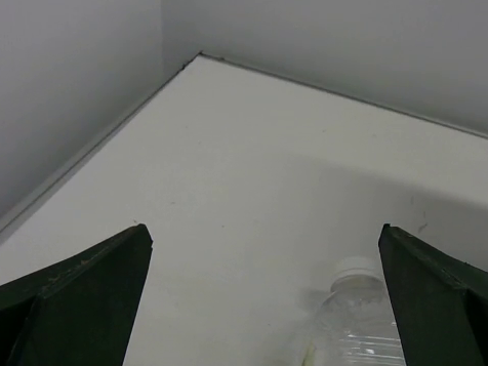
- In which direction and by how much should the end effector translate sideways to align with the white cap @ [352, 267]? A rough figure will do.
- Right by 0.06 meters
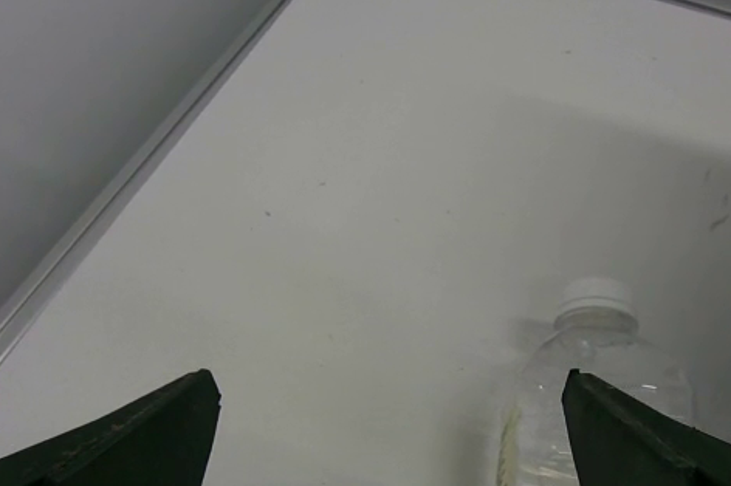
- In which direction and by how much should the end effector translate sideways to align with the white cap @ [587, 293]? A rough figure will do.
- Right by 0.09 meters
